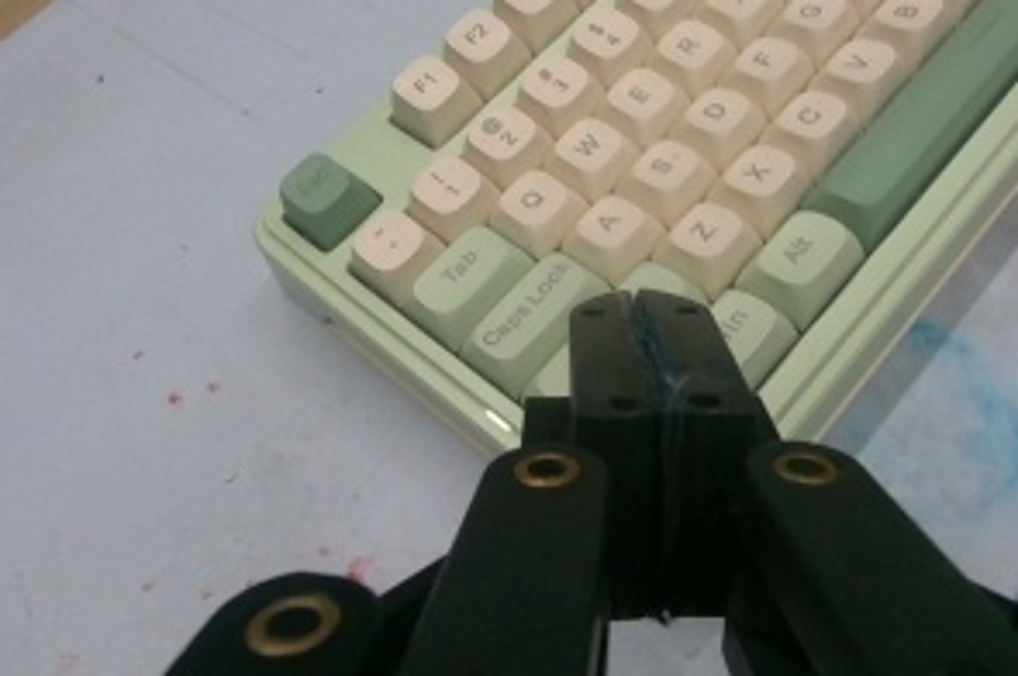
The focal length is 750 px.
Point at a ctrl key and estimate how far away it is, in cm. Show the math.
Position in the image: (326, 194)
Opposite edges: (294, 228), (347, 174)
Span in the image = √((347 - 294)² + (228 - 174)²) = 76 px
True span ≈ 1.9 cm
Distance from the camera = focal length · true span / span in the image = 750 · 1.9 / 76 = 18.8 cm
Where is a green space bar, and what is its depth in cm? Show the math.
Position in the image: (864, 194)
Opposite edges: (917, 72), (975, 122)
Span in the image = √((975 - 917)² + (122 - 72)²) = 77 px
True span ≈ 1.7 cm
Distance from the camera = focal length · true span / span in the image = 750 · 1.7 / 77 = 16.6 cm
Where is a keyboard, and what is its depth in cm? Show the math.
Position in the image: (757, 153)
Opposite edges: (260, 220), (992, 220)
Span in the image = 992 - 260 = 732 px
True span ≈ 17.4 cm
Distance from the camera = focal length · true span / span in the image = 750 · 17.4 / 732 = 17.8 cm
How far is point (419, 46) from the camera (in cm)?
25.5
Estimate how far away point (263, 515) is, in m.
0.185
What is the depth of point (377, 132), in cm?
19.5
